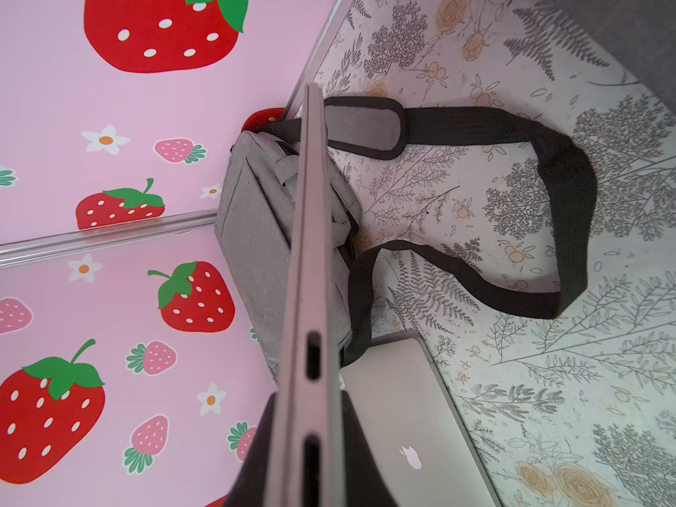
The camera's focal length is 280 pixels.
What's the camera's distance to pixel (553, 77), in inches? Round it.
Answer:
9 in
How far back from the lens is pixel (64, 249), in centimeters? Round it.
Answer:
55 cm
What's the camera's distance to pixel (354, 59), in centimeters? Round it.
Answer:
36 cm
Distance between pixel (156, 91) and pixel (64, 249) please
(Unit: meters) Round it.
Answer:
0.42 m
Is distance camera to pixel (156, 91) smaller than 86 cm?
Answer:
yes
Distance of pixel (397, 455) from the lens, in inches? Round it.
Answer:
18 in
